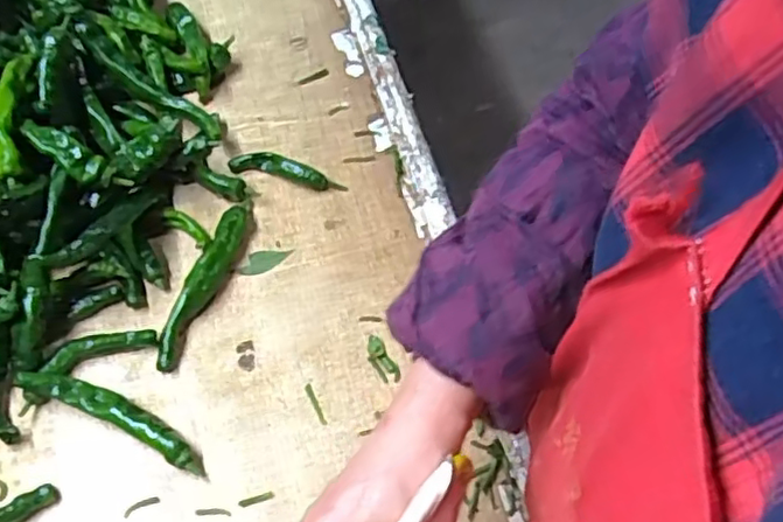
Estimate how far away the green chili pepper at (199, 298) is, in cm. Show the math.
Endpoints: (249, 206), (157, 365)
Physical size ~ 15.0 cm
Apparent size = sqrt((249 - 157)**2 + (365 - 206)**2) = 184 px
Focal length ~ 740 px
Depth = focal length * physical size / apparent size = 740 * 15.0 / 184 = 60.3 cm
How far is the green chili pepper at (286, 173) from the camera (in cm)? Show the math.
Endpoints: (228, 160), (344, 186)
Physical size ~ 10.5 cm
Apparent size = sqrt((344 - 228)**2 + (186 - 160)**2) = 119 px
Depth = focal length * physical size / apparent size = 740 * 10.5 / 119 = 65.3 cm
